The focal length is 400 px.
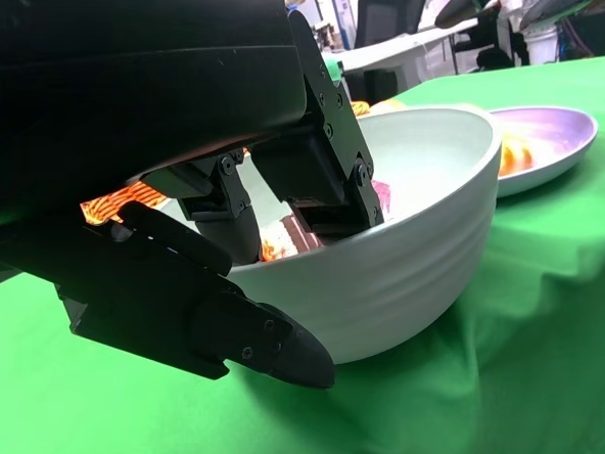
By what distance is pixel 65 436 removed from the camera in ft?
0.77

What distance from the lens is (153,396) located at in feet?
0.80

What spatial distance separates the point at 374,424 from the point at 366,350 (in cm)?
3.3

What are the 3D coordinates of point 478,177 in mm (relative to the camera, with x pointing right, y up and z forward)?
(74, 21, 166)

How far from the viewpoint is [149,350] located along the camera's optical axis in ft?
0.33

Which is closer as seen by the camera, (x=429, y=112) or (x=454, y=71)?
(x=429, y=112)

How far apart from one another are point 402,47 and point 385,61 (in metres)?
0.16

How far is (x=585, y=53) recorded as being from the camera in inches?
93.36

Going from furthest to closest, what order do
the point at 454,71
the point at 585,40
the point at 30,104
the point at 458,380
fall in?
the point at 454,71, the point at 585,40, the point at 458,380, the point at 30,104

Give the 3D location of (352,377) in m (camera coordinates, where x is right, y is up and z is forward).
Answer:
(0.026, -0.077, 0.204)

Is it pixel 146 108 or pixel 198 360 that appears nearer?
pixel 146 108

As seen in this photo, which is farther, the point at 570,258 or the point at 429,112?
the point at 429,112

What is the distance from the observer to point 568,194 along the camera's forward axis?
0.29m

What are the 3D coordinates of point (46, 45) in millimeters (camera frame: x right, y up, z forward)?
(-40, 28, 63)

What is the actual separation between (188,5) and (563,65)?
715 mm

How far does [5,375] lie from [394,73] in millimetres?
1408

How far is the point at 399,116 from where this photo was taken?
0.30m

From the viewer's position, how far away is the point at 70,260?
8.8 centimetres

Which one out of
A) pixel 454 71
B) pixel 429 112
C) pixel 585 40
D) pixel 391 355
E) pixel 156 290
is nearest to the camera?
pixel 156 290

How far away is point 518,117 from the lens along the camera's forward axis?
414 mm

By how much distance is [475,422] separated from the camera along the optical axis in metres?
0.17

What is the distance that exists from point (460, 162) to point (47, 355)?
34.9 centimetres

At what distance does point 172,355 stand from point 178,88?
0.218 feet
